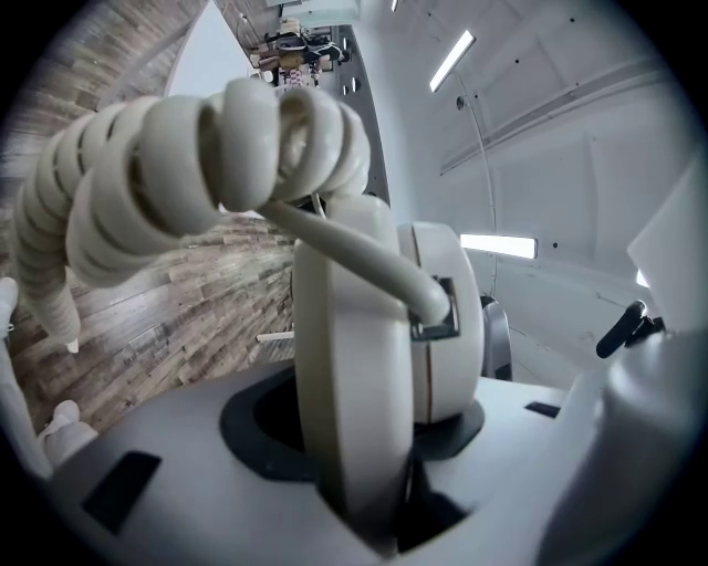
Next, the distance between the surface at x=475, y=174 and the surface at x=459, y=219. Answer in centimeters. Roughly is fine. 88
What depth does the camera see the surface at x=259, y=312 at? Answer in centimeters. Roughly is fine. 177
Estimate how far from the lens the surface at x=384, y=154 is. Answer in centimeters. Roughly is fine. 282
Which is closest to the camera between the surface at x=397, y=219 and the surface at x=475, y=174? surface at x=475, y=174
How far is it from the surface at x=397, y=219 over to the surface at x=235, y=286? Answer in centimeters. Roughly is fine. 298
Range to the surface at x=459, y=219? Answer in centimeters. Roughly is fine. 274
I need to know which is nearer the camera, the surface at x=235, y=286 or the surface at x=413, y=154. surface at x=235, y=286
